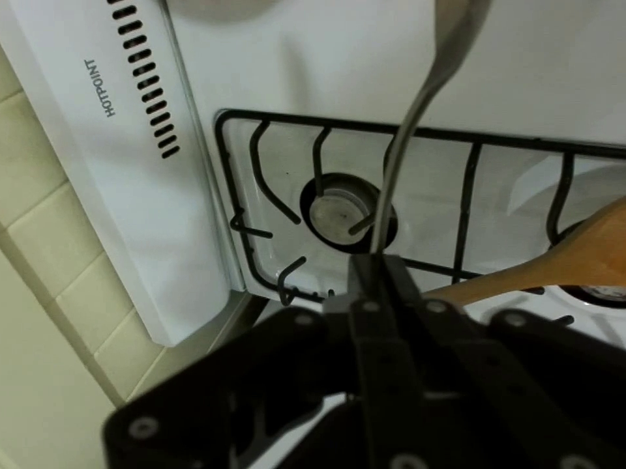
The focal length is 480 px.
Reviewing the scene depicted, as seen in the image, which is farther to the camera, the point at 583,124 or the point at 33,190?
the point at 33,190

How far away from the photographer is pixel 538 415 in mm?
82

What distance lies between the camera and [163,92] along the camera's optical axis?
1.301ft

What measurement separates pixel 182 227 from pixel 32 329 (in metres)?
0.158

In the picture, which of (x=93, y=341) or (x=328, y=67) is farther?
(x=93, y=341)

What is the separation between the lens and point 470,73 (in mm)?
318

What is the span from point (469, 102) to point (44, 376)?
1.343ft

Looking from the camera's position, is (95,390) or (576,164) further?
(95,390)

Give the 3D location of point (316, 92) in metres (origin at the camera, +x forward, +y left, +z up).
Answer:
(0.372, -0.002, 0.110)

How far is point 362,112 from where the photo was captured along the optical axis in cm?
36.8

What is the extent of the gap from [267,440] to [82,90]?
32.7cm

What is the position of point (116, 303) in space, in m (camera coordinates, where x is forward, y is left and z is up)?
(0.487, 0.205, -0.072)

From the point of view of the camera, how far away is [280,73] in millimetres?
373

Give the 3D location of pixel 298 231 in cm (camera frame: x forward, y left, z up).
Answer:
(48.8, 1.5, 0.3)

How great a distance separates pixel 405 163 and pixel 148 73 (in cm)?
22.0

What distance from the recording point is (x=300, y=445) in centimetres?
8.4

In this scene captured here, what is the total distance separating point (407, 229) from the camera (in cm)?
43.2

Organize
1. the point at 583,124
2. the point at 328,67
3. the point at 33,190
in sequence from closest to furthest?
the point at 583,124
the point at 328,67
the point at 33,190

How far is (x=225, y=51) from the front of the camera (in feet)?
1.244

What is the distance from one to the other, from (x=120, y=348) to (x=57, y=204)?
6.97 inches

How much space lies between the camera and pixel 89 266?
45.0 centimetres

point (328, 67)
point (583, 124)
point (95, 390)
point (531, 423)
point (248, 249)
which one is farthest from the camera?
point (248, 249)

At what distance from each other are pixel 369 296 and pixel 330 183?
304 millimetres
